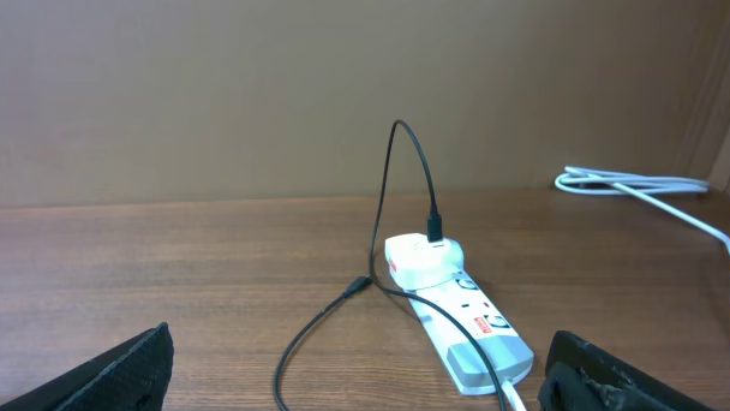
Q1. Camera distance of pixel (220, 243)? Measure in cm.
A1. 51.0 centimetres from the camera.

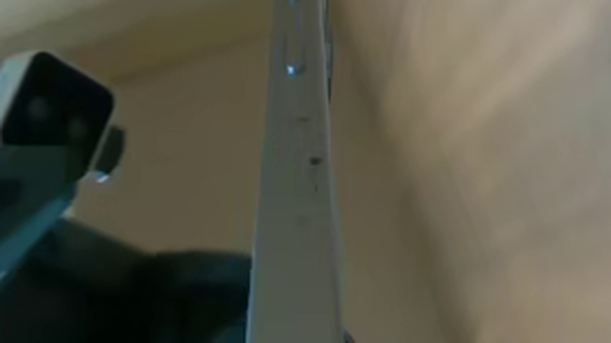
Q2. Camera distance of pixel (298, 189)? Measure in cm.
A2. 9.1 centimetres from the camera.

